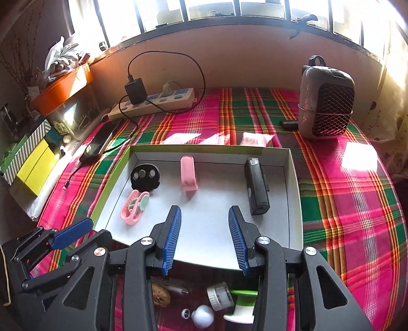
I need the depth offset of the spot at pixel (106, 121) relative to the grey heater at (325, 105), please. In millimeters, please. Approximately 257 mm
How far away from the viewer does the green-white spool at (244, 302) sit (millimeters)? Approximately 96 mm
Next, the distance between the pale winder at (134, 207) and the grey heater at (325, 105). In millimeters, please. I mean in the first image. Approximately 311 mm
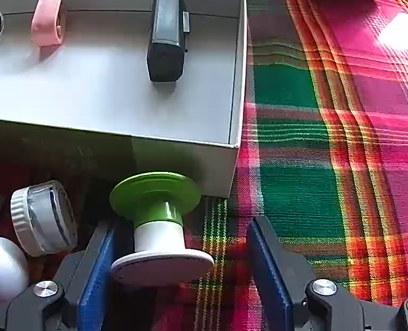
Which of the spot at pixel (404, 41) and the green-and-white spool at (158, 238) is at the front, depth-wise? The green-and-white spool at (158, 238)
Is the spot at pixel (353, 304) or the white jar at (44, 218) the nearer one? The spot at pixel (353, 304)
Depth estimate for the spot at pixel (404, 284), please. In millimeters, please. Approximately 117 mm
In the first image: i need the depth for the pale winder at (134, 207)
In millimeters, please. Approximately 182 mm
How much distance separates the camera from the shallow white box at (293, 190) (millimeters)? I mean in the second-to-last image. Approximately 161 mm
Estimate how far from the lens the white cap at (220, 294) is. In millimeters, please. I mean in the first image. Approximately 103 mm
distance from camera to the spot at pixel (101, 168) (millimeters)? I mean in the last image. Approximately 131 mm
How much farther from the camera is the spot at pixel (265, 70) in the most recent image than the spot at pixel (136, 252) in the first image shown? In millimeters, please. 124 mm
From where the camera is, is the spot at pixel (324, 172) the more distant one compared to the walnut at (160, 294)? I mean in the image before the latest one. Yep
